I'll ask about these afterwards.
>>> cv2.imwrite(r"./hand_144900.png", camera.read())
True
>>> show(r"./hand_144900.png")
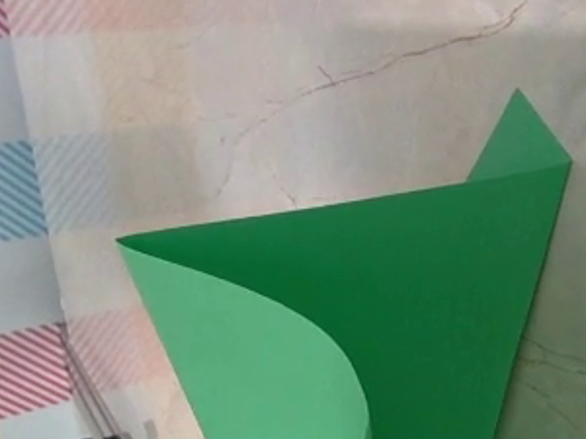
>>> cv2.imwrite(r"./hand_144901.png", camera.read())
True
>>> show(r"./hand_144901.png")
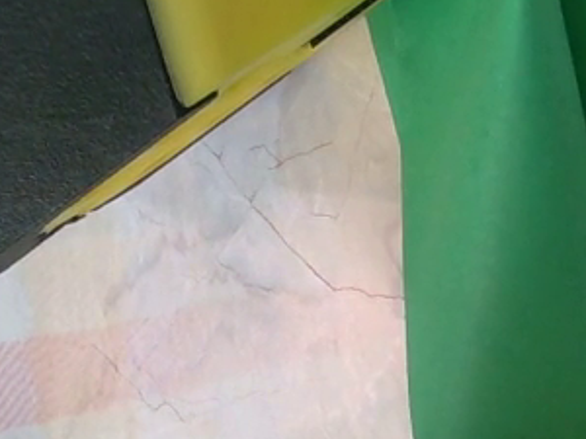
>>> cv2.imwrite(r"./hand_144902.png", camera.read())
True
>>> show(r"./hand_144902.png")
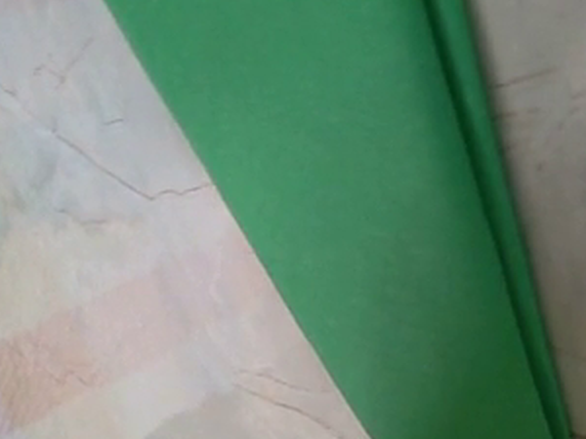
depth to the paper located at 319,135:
7.3 centimeters.
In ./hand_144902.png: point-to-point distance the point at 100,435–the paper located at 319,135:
15.4 centimeters.
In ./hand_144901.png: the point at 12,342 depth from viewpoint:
38.8 centimeters.
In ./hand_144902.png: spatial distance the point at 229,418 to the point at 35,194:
6.4 centimeters.
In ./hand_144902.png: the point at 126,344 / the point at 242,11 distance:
9.7 centimeters.
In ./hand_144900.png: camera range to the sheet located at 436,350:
11.1 centimeters.
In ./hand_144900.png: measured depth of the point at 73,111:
45.9 centimeters.
